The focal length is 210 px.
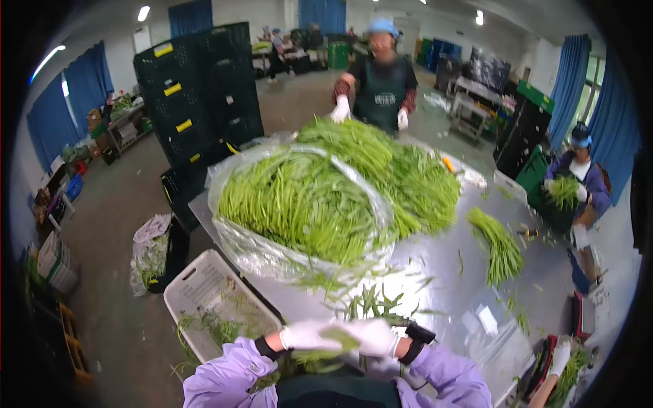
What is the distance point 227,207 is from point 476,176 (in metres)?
1.305

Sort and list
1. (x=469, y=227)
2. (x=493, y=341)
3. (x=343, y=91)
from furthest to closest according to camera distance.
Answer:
(x=343, y=91)
(x=469, y=227)
(x=493, y=341)

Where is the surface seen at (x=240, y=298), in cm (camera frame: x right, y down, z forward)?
(-52.7, 57.8, 106.5)

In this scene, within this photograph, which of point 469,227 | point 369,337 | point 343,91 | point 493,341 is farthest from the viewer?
point 343,91

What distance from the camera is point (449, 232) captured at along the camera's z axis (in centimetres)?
79.4

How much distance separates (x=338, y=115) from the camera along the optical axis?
1.039 meters

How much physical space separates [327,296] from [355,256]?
0.561 ft

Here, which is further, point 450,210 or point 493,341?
point 450,210

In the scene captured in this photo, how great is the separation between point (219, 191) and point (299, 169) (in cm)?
30.7

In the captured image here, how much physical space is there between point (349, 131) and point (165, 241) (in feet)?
5.248

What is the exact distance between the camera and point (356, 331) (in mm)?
366

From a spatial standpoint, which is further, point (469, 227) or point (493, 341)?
point (469, 227)

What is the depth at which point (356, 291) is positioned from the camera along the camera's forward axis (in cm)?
65.3

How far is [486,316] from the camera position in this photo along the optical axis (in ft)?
1.734

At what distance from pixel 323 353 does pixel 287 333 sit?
0.093m

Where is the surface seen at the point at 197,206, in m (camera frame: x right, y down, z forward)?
(-0.640, 0.025, 0.873)

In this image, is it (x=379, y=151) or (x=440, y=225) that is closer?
(x=440, y=225)

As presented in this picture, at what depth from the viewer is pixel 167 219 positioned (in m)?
1.422

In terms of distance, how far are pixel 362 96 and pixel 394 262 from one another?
116.7cm

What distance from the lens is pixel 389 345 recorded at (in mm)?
332

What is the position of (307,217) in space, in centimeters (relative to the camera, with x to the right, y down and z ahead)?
(-6.7, 5.3, 66.1)

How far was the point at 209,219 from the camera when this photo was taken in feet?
2.698

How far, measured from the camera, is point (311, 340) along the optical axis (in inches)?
13.74
